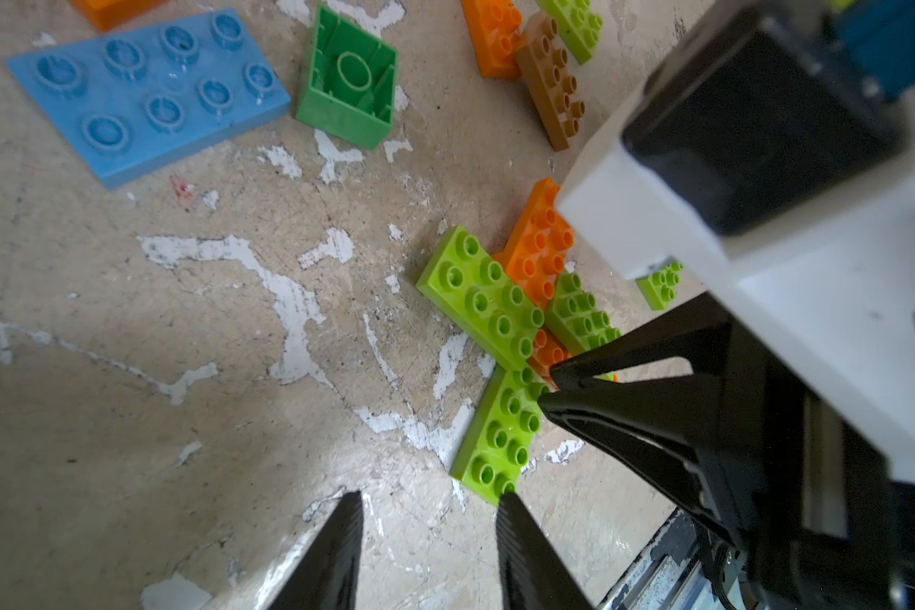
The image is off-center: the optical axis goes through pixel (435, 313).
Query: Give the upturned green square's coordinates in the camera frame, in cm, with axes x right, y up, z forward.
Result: -3.1, 7.7, 12.8
